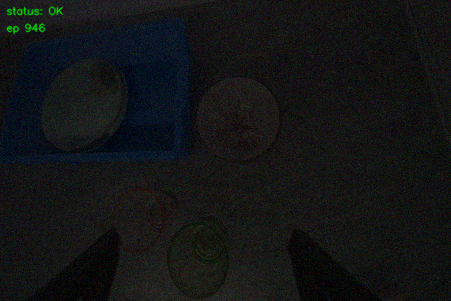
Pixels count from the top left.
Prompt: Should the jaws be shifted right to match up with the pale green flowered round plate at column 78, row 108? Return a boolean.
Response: false

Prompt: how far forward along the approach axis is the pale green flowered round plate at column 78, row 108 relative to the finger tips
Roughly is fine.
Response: ~335 mm

